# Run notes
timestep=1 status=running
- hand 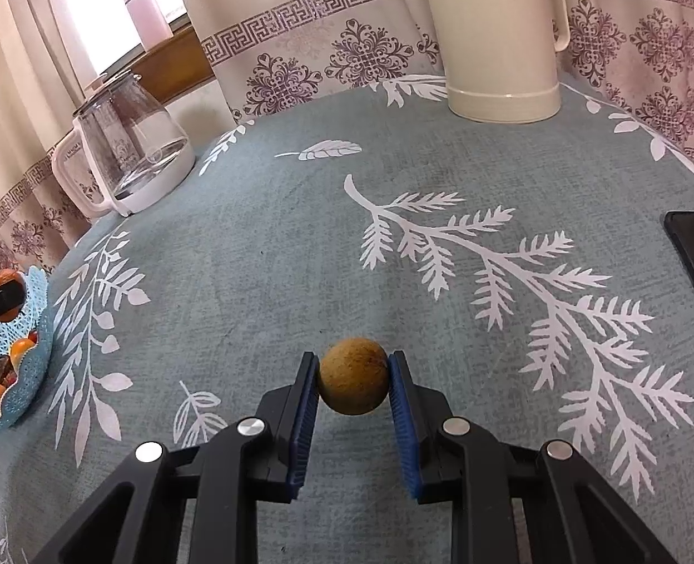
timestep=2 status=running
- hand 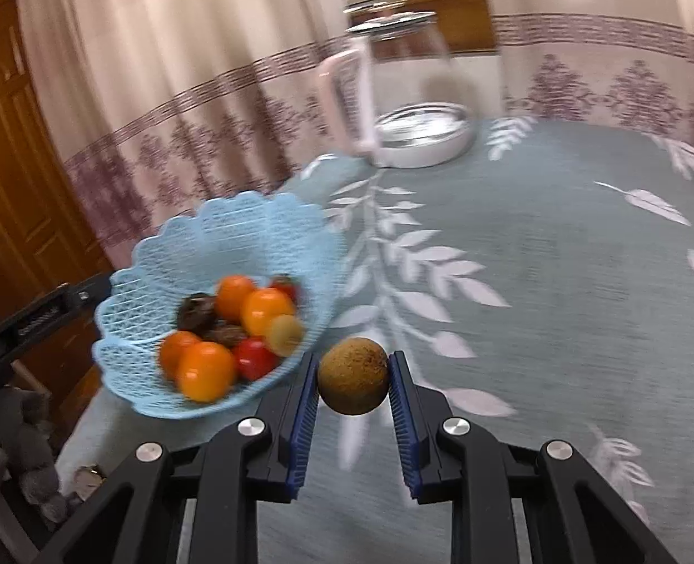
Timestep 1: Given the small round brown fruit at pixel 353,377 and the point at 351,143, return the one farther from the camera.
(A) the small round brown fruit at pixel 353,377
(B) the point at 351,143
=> B
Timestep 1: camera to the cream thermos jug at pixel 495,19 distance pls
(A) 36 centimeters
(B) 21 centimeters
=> B
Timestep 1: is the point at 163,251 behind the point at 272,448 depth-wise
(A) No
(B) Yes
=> B
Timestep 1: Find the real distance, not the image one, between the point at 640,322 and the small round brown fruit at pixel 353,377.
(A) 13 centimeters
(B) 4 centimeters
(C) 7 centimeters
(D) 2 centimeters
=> A
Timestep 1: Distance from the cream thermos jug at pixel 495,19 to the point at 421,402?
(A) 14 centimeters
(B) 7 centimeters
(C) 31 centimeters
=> C
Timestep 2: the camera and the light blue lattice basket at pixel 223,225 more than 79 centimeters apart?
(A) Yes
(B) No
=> B
